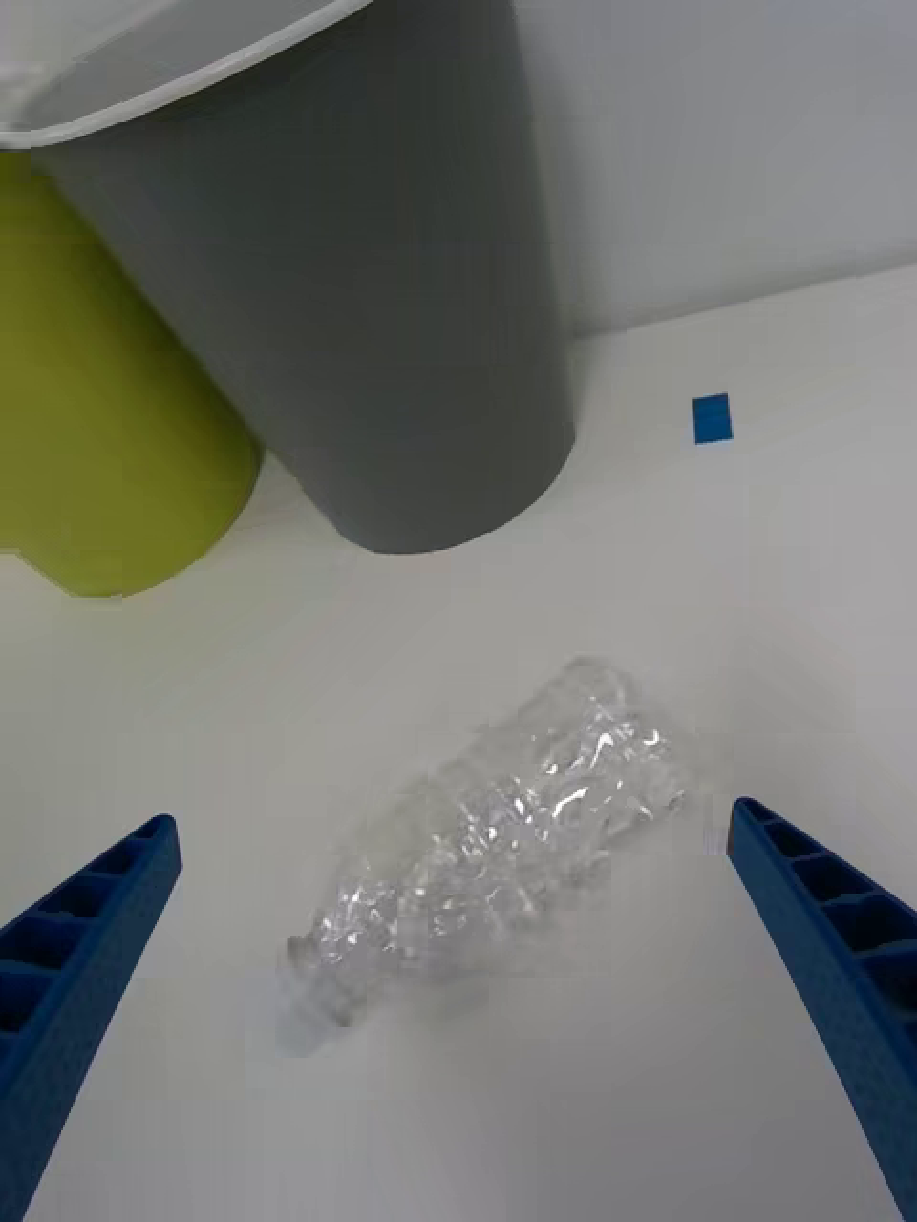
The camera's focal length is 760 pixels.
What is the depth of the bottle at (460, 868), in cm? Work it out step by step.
Actual size ≈ 16.6 cm
Edge pixels: (290, 1004), (651, 718)
Apparent size = sqrt((651 - 290)^2 + (1004 - 718)^2) = 461 px
Distance = focal length * actual size / apparent size = 760 * 16.6 / 461 = 27.4 cm
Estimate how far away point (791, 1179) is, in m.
0.201
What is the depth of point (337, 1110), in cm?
24.7
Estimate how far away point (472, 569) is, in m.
0.379
